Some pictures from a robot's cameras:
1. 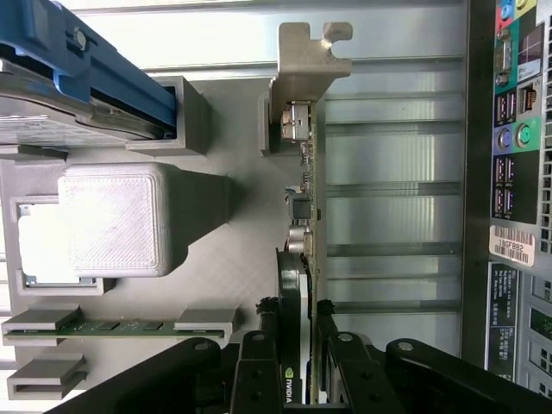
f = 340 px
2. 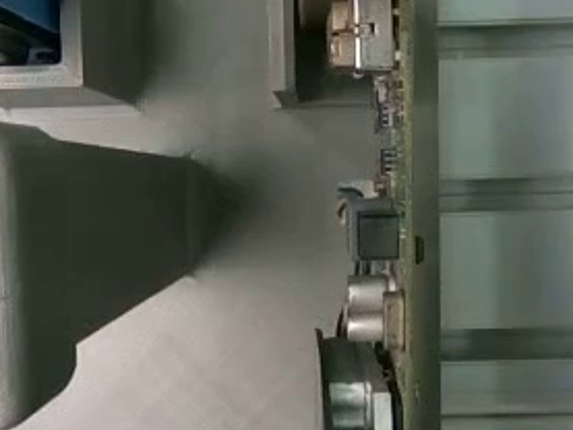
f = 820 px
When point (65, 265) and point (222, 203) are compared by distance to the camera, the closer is point (65, 265).
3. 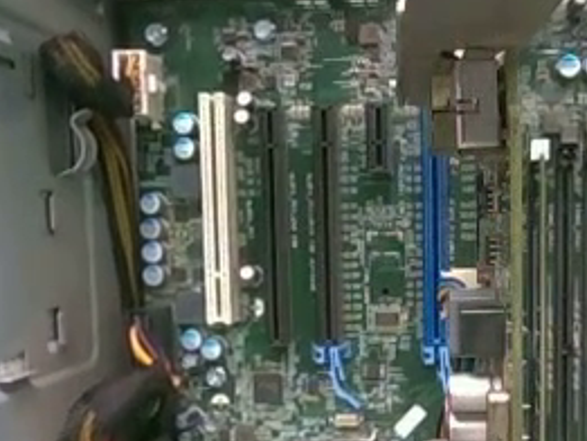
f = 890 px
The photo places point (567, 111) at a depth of 32.6 centimeters.
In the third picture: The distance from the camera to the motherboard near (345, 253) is 34.2 centimeters.
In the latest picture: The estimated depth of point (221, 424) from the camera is 35.1 centimeters.
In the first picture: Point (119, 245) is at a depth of 8.2 centimeters.
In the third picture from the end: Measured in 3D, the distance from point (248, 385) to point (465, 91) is 20.3 centimeters.
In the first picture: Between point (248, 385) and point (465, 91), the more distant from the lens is point (465, 91).
